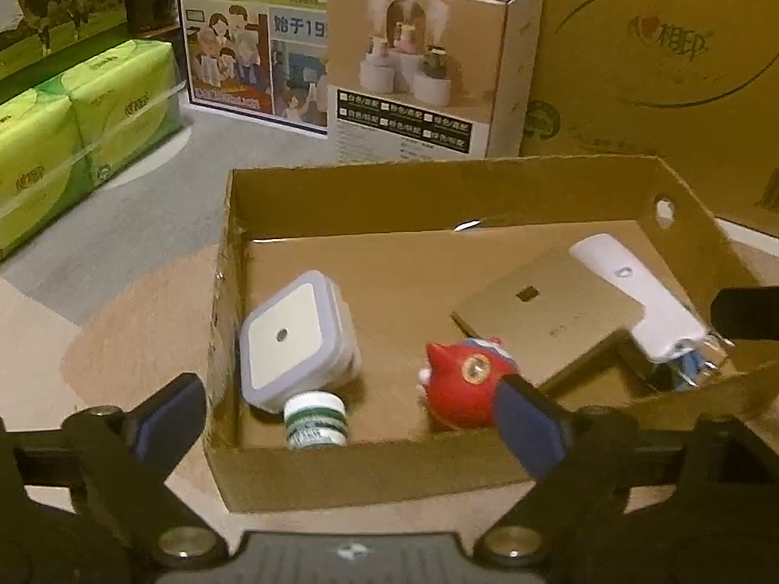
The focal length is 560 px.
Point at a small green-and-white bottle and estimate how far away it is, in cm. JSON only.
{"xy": [317, 419], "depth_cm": 25.6}
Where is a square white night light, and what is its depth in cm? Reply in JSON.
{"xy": [285, 342], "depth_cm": 28.2}
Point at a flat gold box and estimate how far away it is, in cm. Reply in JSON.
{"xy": [549, 312], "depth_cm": 31.2}
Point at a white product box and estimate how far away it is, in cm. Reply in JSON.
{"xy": [433, 57], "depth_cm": 35.8}
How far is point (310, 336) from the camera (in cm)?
27.3
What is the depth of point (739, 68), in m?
0.363
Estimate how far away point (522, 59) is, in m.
0.401
